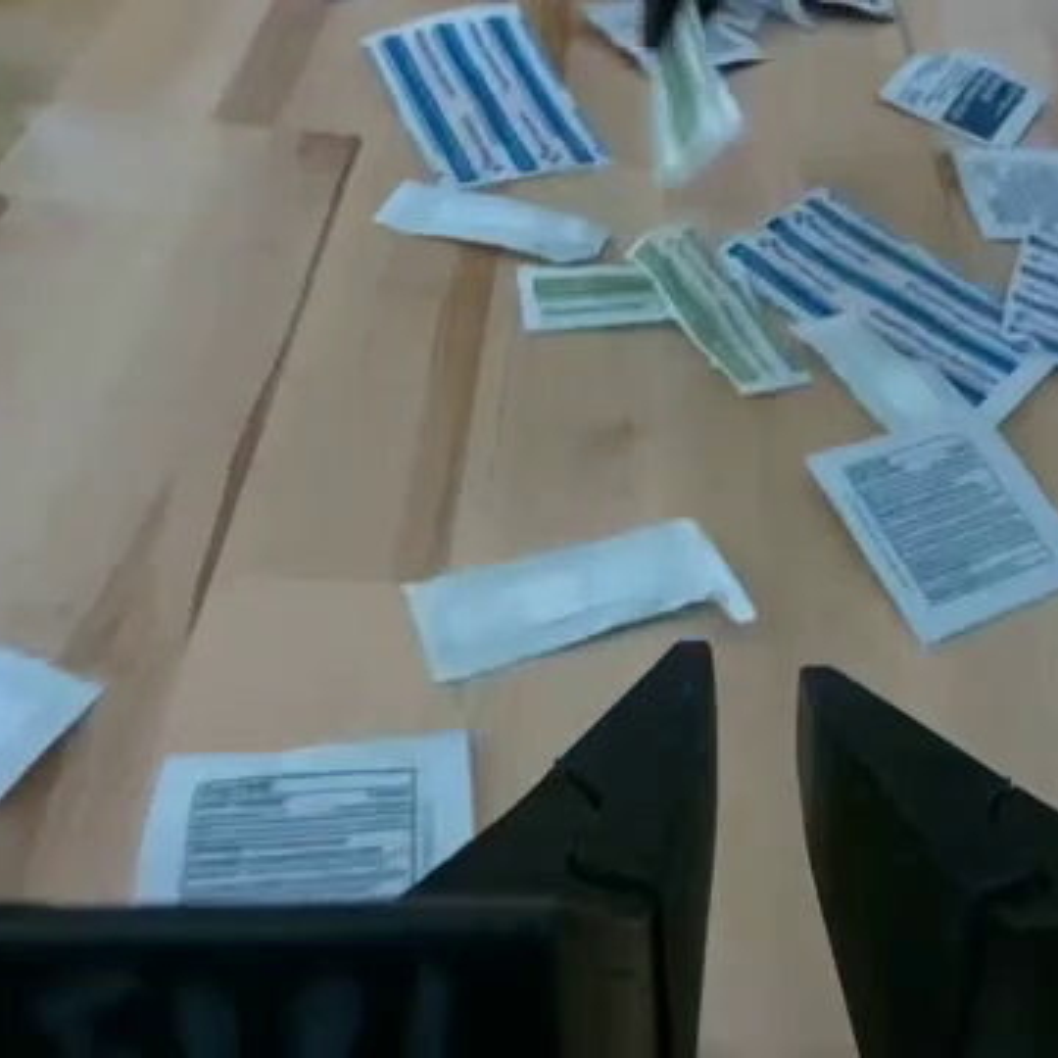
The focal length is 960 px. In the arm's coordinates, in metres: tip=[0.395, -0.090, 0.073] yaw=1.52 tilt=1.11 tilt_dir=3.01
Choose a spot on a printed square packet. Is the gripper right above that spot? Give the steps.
Printed square packet: at (953, 530)
Where the gripper would land: (673, 905)
Error right in the picture ≈ 0.060 m
Error up in the picture ≈ 0.081 m
Picture right, in the arm's axes = (cos(yaw), sin(yaw)) = (cos(1.52), sin(1.52)) = (0.051, 0.999)
Picture up, in the arm's axes = (-sin(yaw), cos(yaw)) = (-0.999, 0.051)
Move = error right · picture right + error up · picture up = 0.060 · (0.051, 0.999) + 0.081 · (-0.999, 0.051) = (-0.078, 0.064) m
New position = tip + move = (0.395, -0.090) + (-0.078, 0.064) = (0.317, -0.026) m
Distance to move = √((-0.078)² + 0.064²) = 0.101 m
Lined up (within 0.02 m)? 0.101 ≥ 0.02, so no
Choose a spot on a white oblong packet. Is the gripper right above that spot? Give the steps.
White oblong packet: at (571, 598)
Where the gripper would land: (673, 905)
Error right in the picture ≈ -0.021 m
Error up in the picture ≈ 0.057 m
Picture right, in the arm's axes = (cos(yaw), sin(yaw)) = (cos(1.52), sin(1.52)) = (0.051, 0.999)
Picture up, in the arm's axes = (-sin(yaw), cos(yaw)) = (-0.999, 0.051)
Move = error right · picture right + error up · picture up = -0.021 · (0.051, 0.999) + 0.057 · (-0.999, 0.051) = (-0.058, -0.018) m
New position = tip + move = (0.395, -0.090) + (-0.058, -0.018) = (0.337, -0.108) m
Distance to move = √((-0.058)² + (-0.018)²) = 0.061 m
Lined up (within 0.02 m)? 0.061 ≥ 0.02, so no
